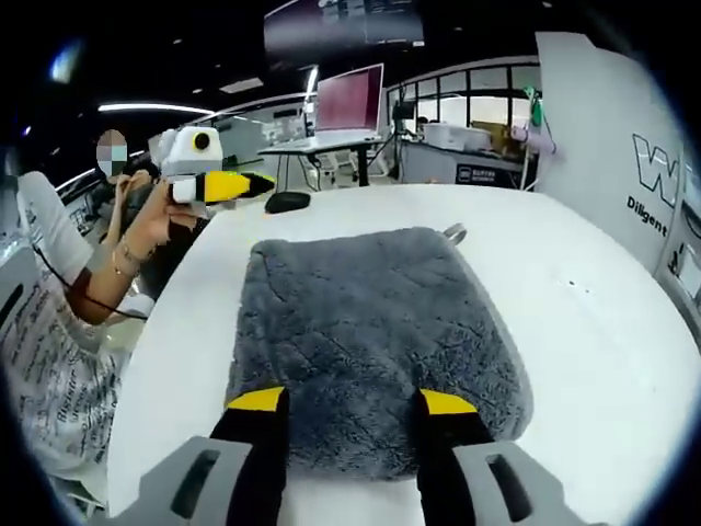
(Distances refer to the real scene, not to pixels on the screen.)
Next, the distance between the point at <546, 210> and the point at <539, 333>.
The direct distance between the point at <546, 210> and the point at <539, 333> works out to 57.4 centimeters.
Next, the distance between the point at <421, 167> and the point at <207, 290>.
The direct distance between the point at <421, 167> and the point at <207, 290> works out to 252.0 centimeters.
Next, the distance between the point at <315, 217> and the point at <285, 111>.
The direct distance between the point at <315, 217> and the point at <285, 111> works out to 616.3 centimeters.
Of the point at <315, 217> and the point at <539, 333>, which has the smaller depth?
The point at <315, 217> and the point at <539, 333> differ in depth, and the closer of them is the point at <539, 333>.
